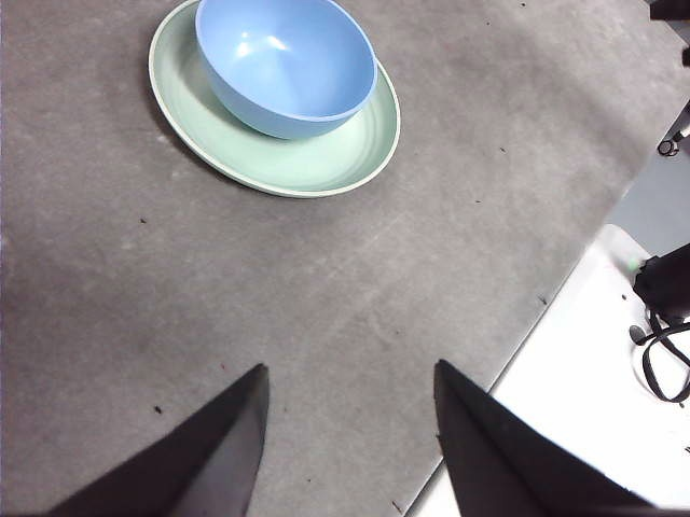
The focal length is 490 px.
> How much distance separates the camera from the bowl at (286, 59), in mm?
428 mm.
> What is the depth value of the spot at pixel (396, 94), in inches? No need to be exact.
19 in.
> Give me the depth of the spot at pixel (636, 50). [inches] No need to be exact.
28 in.
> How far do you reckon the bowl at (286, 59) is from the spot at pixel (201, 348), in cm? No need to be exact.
26 cm.
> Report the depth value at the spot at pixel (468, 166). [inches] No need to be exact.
18 in.
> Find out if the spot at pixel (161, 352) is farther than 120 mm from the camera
Yes.
